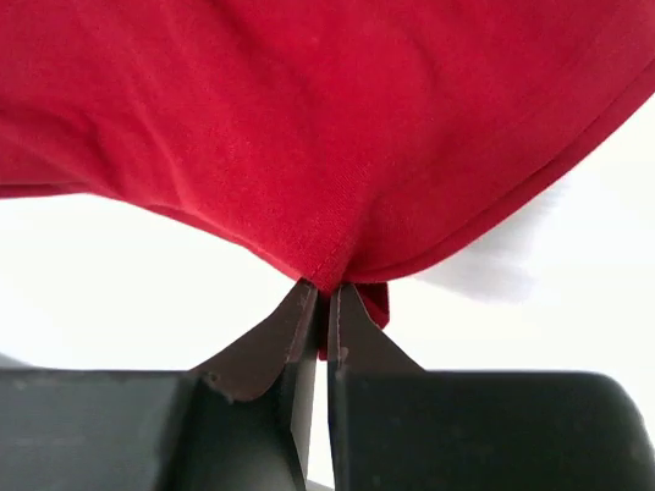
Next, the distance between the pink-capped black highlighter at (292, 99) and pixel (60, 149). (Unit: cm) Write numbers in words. not in view
How much more depth does pixel (12, 138) have than pixel (631, 132) in cm? Write numbers in words. eleven centimetres
Can you tell how far pixel (331, 143) is from the camera in cm? Write numbers in words. twenty-three centimetres
How much distance separates the camera from the dark red t-shirt at (322, 95) in cm? Write numbers in words. twenty-three centimetres
